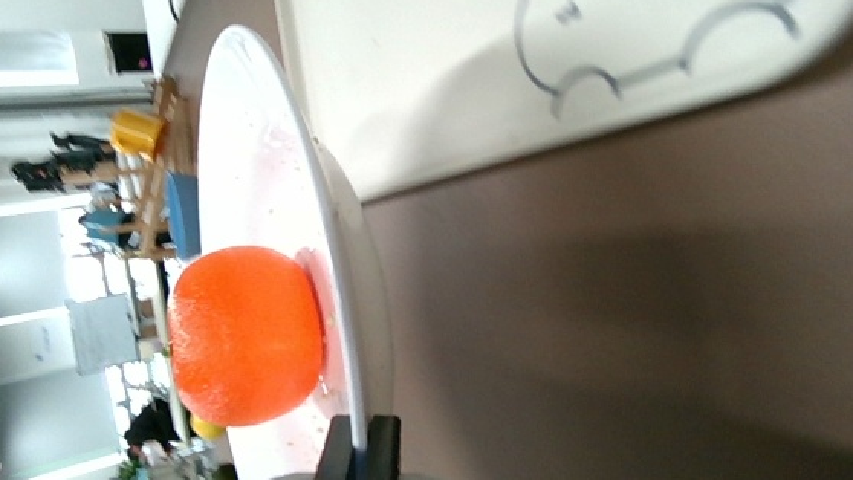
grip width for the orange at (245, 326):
2in
